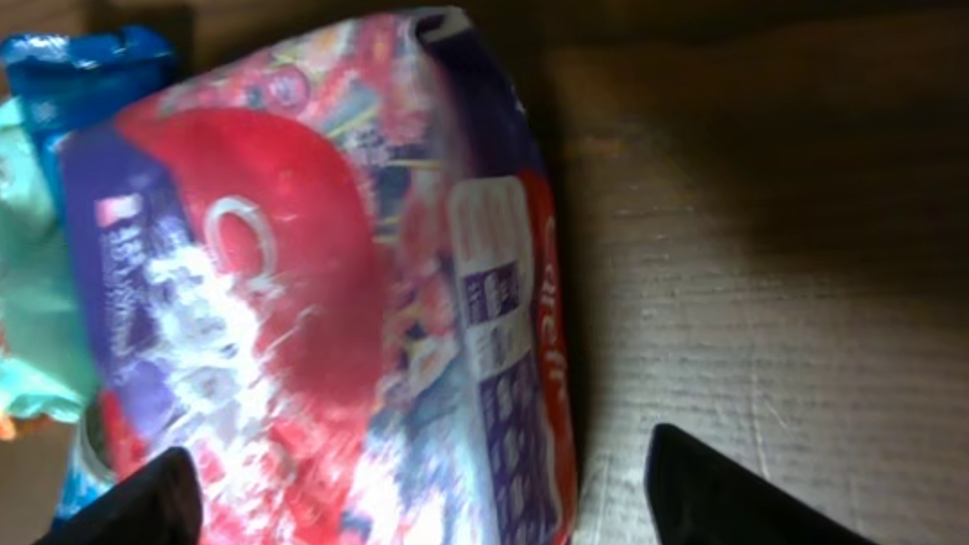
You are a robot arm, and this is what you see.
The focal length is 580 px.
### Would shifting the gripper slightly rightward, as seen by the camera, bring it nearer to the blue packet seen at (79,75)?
no

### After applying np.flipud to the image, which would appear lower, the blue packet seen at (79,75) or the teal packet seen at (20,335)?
the blue packet

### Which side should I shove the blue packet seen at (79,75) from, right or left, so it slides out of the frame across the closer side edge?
right

